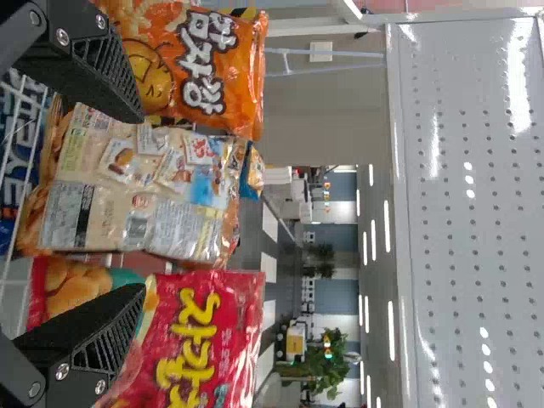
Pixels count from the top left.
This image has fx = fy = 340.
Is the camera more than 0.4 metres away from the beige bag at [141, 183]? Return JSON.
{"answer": false}

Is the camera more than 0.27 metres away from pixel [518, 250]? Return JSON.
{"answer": true}

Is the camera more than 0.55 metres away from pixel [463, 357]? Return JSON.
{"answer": false}

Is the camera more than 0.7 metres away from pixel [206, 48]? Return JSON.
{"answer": false}

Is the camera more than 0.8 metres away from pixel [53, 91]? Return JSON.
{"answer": false}

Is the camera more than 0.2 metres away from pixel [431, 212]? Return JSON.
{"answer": true}

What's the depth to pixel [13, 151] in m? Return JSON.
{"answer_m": 0.341}

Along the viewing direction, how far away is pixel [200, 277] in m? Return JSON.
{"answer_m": 0.346}

